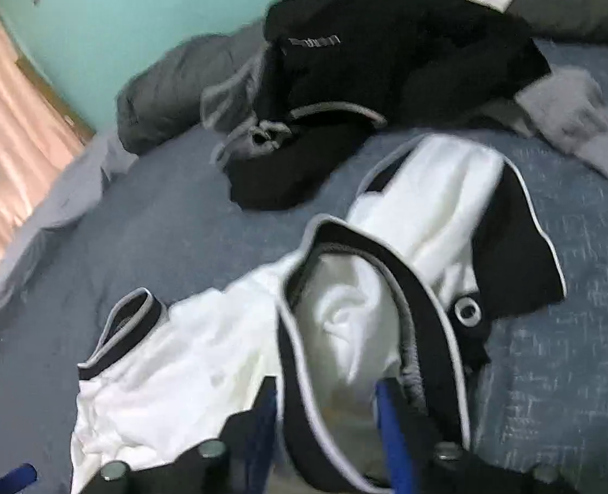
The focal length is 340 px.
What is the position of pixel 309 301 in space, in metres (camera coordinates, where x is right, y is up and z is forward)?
(0.002, -0.020, 0.125)

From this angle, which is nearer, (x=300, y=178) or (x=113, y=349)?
(x=113, y=349)

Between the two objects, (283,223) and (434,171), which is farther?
(283,223)

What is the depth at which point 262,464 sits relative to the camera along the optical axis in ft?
0.25

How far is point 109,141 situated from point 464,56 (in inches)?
47.22

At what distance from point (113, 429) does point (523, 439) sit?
26.9 centimetres

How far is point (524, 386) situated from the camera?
0.12 meters

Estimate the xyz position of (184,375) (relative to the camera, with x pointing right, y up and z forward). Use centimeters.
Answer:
(-8.1, -8.2, 20.1)

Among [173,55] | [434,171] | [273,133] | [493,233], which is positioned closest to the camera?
[493,233]

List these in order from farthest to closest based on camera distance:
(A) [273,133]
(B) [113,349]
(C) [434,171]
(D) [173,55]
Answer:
(D) [173,55], (A) [273,133], (B) [113,349], (C) [434,171]

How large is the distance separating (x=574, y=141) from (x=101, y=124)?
1.93 meters

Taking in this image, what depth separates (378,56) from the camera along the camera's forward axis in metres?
0.30

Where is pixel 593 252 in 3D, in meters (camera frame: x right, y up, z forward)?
(0.167, 0.006, 0.143)

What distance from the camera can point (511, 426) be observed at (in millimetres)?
110

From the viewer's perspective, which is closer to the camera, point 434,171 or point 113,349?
point 434,171

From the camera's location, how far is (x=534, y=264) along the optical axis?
0.14 metres

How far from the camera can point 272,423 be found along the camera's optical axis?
0.10 metres

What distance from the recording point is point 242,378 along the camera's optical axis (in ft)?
0.57

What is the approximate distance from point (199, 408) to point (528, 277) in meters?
0.20

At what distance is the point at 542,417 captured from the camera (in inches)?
4.13

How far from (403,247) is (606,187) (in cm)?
17.2

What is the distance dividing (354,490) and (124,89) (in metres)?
1.18

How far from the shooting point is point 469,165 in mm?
187
